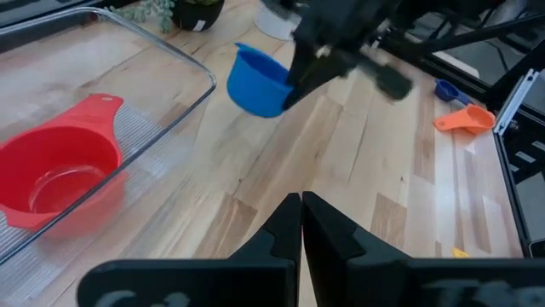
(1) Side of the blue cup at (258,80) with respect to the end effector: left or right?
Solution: left
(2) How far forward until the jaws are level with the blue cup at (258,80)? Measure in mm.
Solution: 185 millimeters
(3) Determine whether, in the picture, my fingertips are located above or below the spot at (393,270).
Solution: above
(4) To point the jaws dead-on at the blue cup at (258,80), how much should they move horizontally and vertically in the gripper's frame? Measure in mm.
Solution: left by 27 millimeters, then up by 33 millimeters
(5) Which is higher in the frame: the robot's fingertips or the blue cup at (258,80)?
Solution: the blue cup at (258,80)
